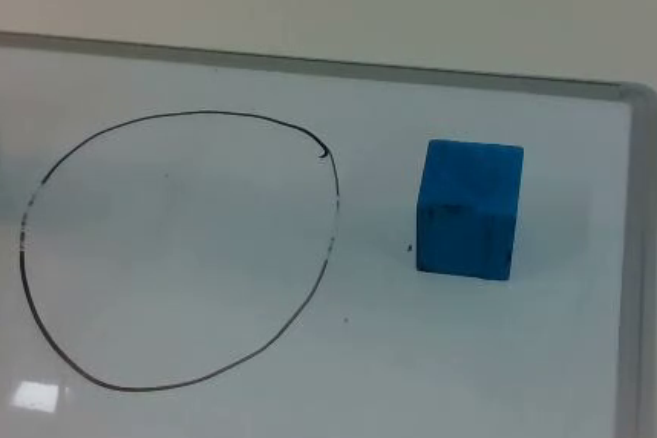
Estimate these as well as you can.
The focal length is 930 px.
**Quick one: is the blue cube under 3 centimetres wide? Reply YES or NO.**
NO

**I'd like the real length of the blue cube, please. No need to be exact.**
around 7 centimetres

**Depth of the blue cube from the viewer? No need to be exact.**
Roughly 44 centimetres from the viewpoint.

